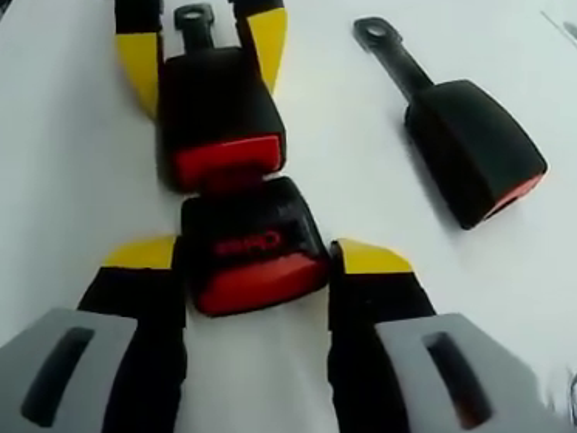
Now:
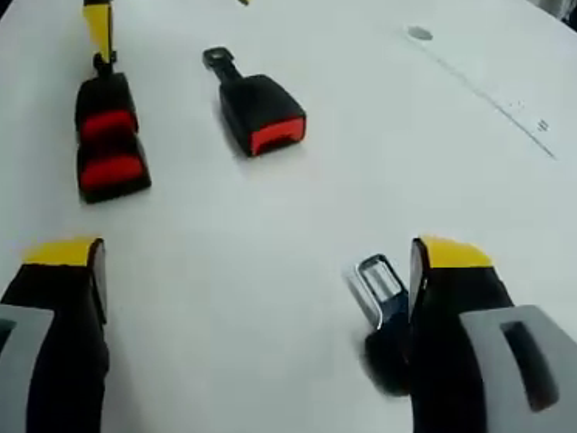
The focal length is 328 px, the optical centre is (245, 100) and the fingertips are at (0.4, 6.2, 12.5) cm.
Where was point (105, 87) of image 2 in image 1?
[204, 66]
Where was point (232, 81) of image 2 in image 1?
[424, 86]
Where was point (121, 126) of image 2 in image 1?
[257, 164]
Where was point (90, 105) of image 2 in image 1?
[189, 119]
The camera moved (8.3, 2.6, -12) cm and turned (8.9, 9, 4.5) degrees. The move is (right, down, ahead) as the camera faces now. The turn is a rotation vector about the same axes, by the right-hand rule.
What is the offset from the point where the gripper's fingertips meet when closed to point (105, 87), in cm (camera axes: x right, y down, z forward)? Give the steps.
In image 1: (204, 66)
Lens distortion: too large to triangulate
Estimated depth ≈ 25.8 cm
Right of the camera ≈ -11.7 cm
Down from the camera ≈ -1.1 cm
From the fingertips = (right, down, depth) - fingertips = (-11.7, -1.1, 25.8) - (0.4, 6.2, 12.5) = (-12.1, -7.3, 13.3) cm
Would closing now pinch that exact spot? no
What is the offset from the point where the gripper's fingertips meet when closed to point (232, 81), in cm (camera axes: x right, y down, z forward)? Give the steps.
In image 1: (424, 86)
Lens distortion: too large to triangulate
Estimated depth ≈ 28.0 cm
Right of the camera = (x - centre x) · depth / focal length = (232 - 245) · 28.0 / 328 = -1.1 cm
Down from the camera = (y - centre y) · depth / focal length = (81 - 100) · 28.0 / 328 = -1.6 cm
From the fingertips = (right, down, depth) - fingertips = (-1.1, -1.6, 28.0) - (0.4, 6.2, 12.5) = (-1.5, -7.8, 15.5) cm
Would closing now pinch that exact spot? no
